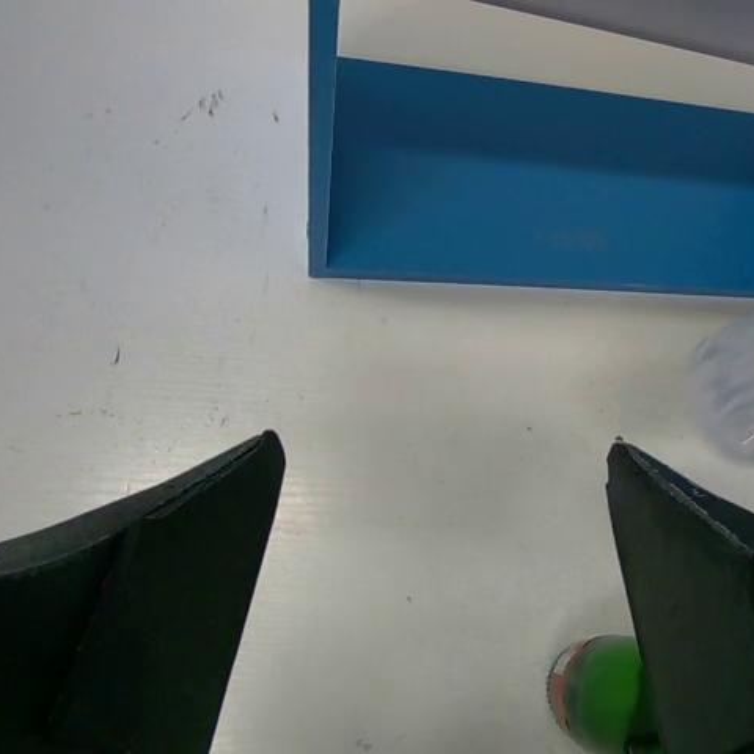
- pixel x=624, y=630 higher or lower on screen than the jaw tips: lower
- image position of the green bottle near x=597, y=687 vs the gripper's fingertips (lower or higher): lower
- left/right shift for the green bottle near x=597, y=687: 7.4 centimetres right
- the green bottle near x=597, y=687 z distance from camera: 32.0 centimetres
